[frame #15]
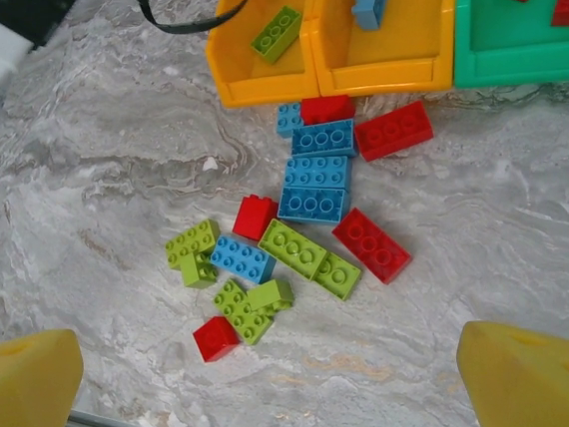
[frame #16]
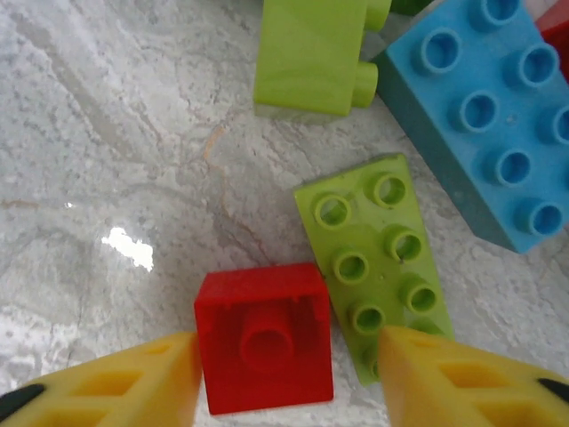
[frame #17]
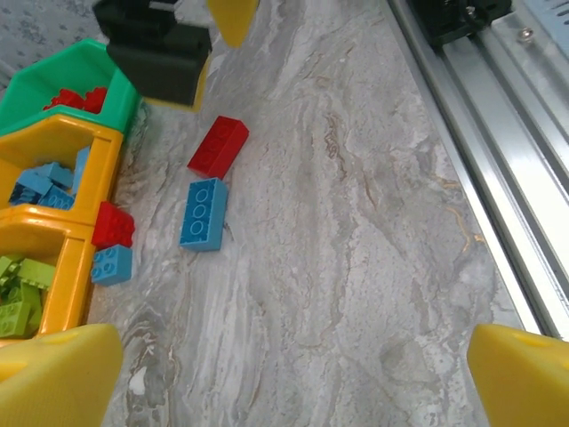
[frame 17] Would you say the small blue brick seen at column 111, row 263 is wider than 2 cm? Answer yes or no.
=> Yes.
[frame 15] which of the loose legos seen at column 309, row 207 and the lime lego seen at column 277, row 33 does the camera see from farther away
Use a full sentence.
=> In terms of distance to the camera, between the loose legos seen at column 309, row 207 and the lime lego seen at column 277, row 33 the larger belongs to the lime lego.
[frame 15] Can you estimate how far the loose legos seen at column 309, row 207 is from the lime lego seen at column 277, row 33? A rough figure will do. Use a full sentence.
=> The segment joining the lime lego seen at column 277, row 33 and the loose legos seen at column 309, row 207 has a length of 22 cm.
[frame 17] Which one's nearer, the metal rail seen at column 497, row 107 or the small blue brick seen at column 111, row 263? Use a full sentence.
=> Of the metal rail seen at column 497, row 107 and the small blue brick seen at column 111, row 263, the lower depth value goes to the metal rail.
